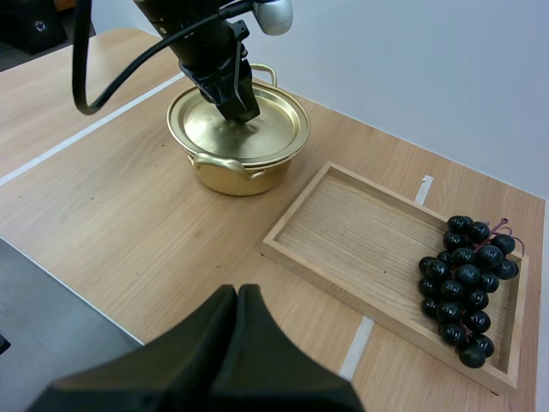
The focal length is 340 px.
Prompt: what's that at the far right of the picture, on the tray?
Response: a bunch of dark grapes

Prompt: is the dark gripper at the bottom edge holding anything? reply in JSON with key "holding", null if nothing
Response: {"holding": null}

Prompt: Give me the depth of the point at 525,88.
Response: 0.403 meters from the camera.

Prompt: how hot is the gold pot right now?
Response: Can't tell the pot's temperature from a photo.

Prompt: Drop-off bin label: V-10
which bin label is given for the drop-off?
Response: The drop-off bin label is V-10.

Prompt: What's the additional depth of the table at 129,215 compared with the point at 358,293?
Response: 0.060 meters.

